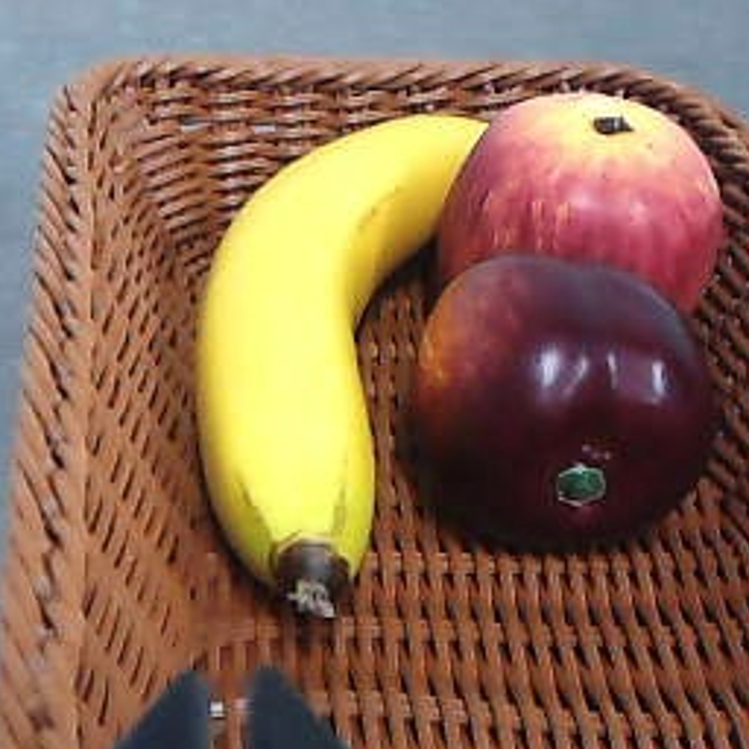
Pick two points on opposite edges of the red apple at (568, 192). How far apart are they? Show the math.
Physical size ≈ 6.3 cm
Edges: (458, 180), (719, 209)
Size in pixels = sqrt((719 - 458)^2 + (209 - 180)^2) = 263 px
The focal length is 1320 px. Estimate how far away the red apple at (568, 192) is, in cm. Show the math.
Distance from the camera = focal length * physical size / size in pixels = 1320 * 6.3 / 263 = 31.6 cm
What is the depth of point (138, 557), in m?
0.254
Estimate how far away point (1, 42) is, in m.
0.565
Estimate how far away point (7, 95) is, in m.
0.517
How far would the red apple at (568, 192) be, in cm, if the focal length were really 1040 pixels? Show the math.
Distance from the camera = focal length * physical size / size in pixels = 1040 * 6.3 / 263 = 24.9 cm
